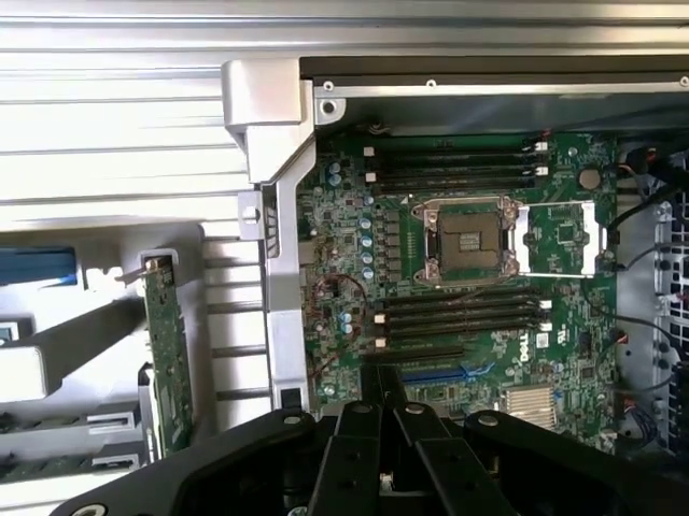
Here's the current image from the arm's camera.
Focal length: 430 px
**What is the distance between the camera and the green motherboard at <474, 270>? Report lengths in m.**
About 0.371 meters.

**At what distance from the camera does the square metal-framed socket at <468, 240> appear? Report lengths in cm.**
I'd say 36.7 centimeters.

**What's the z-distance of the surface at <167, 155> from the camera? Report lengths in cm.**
Somewhere near 35.0 centimeters.

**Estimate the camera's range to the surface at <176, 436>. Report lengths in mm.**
I'd estimate 312 millimeters.

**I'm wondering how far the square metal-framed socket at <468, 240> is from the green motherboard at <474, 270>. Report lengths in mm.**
About 27 millimeters.

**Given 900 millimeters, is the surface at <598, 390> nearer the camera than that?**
Yes

